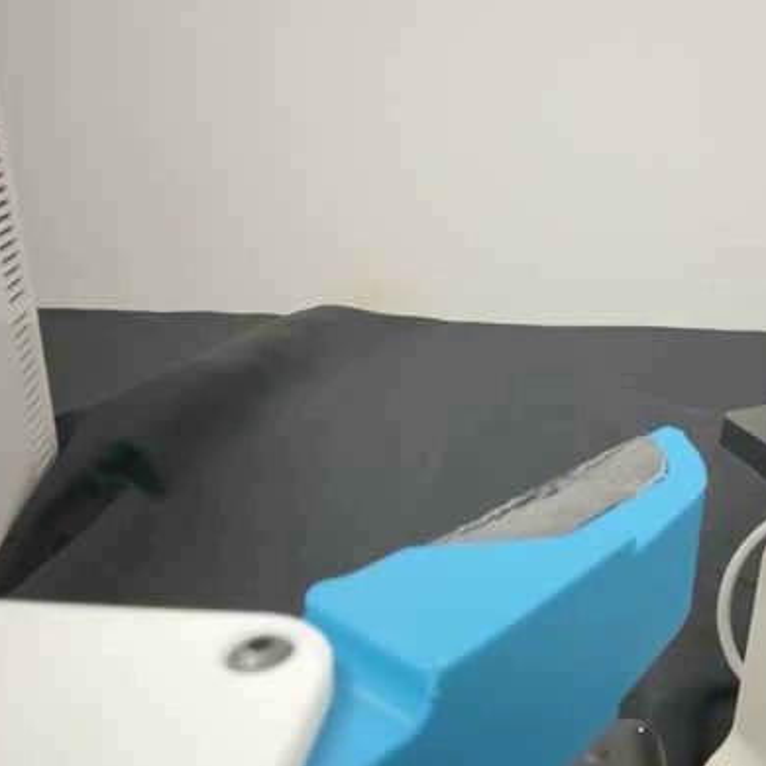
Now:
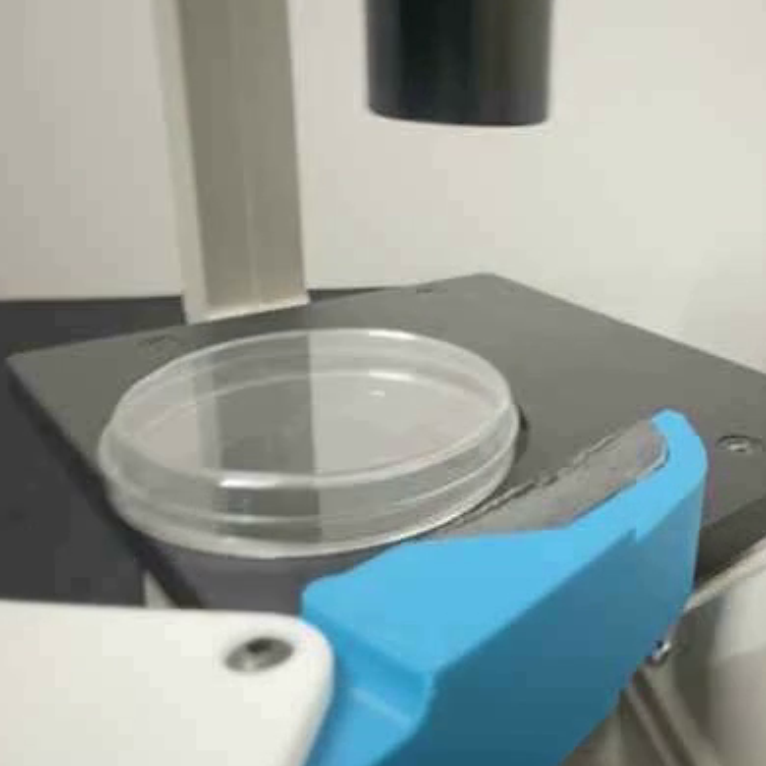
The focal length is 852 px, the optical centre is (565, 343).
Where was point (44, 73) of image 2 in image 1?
[541, 130]
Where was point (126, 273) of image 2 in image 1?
[570, 302]
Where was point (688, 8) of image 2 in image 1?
out of view
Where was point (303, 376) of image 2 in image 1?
out of view
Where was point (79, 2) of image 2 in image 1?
[581, 72]
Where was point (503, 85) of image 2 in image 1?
out of view
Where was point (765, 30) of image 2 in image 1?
out of view
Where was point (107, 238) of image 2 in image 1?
[561, 271]
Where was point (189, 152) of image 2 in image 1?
out of view
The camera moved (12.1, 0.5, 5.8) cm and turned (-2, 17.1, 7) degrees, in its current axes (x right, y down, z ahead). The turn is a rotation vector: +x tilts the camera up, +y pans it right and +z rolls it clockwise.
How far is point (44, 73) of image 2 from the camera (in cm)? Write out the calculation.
Match in image 1: (541, 130)
Lens distortion: too large to triangulate
Estimated depth ≈ 62.4 cm
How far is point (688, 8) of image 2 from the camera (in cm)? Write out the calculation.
Match in image 1: out of view, so can't triangulate
Estimated depth ≈ 49.3 cm
